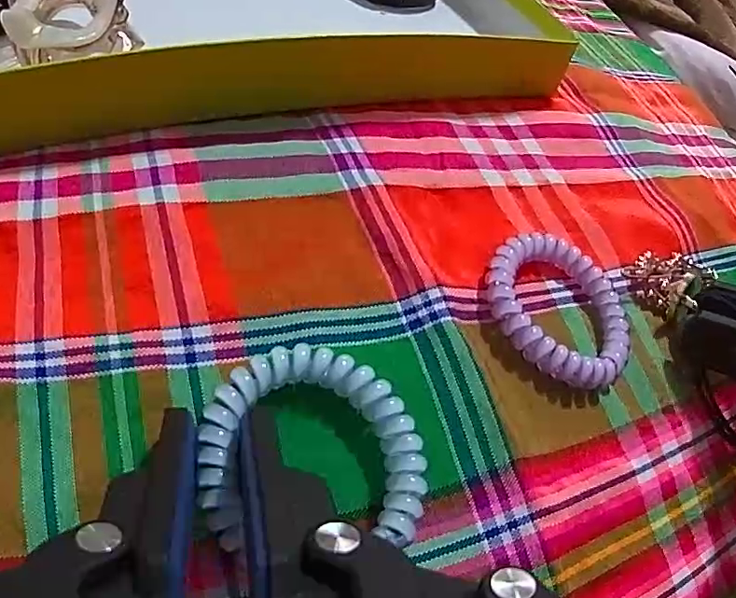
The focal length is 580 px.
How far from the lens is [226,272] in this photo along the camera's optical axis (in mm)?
149

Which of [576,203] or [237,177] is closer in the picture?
[237,177]

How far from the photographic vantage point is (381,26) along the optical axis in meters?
0.26

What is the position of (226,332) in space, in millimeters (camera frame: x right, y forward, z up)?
(-35, 139, -8)

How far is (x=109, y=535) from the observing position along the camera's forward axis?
7.3 cm

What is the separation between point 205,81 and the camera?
0.17 meters

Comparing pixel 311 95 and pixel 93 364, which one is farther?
pixel 311 95

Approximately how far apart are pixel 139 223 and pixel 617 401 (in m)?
0.15

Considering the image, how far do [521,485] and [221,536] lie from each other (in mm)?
74

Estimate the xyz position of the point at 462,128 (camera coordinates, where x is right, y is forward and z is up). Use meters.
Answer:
(0.039, 0.219, 0.066)

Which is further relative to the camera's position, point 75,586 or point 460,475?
point 460,475

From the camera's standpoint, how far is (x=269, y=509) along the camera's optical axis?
3.38 inches

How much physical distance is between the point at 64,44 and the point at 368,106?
113 millimetres

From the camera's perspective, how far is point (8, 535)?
9.6 centimetres

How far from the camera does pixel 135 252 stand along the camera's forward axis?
0.14 m

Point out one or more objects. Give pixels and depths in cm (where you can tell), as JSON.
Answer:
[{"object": "pale blue spiral hair tie", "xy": [352, 396]}, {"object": "yellow-green tray", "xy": [222, 73], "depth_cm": 16.9}]

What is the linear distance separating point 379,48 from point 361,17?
81 millimetres

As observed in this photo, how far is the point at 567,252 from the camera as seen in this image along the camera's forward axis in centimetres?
18.2
